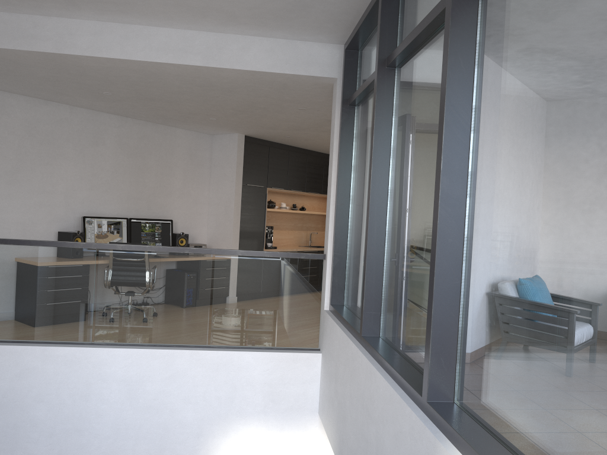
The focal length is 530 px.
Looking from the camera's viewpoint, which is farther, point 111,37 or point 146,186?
point 146,186

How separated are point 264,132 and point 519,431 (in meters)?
6.79

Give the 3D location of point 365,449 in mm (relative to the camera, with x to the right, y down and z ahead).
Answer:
(363, 1301, 3080)

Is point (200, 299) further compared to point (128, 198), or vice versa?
point (128, 198)

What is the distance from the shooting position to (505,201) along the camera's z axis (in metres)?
1.94

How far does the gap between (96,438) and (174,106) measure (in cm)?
382

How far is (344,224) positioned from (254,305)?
3.65 feet

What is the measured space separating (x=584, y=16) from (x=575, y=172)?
0.46 m

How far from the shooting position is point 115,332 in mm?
4662

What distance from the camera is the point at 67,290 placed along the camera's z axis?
4.60m

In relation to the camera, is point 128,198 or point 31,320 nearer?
point 31,320

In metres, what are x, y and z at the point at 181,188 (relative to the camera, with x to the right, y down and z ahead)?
(-1.91, -0.62, 8.23)

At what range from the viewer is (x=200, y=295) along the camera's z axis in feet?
15.6

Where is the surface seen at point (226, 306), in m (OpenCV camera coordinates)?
(-0.70, 0.72, 4.78)

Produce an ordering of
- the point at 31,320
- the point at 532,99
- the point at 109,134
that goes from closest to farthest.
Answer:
the point at 532,99
the point at 31,320
the point at 109,134

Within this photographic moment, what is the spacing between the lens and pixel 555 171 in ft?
5.39

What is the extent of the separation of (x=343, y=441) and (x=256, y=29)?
11.0ft

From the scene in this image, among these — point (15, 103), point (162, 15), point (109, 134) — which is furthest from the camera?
point (109, 134)

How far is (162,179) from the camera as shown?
7.94 m

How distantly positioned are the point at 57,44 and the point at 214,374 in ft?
10.3

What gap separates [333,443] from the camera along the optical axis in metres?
4.03

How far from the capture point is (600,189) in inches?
56.4

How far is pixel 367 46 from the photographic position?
437cm
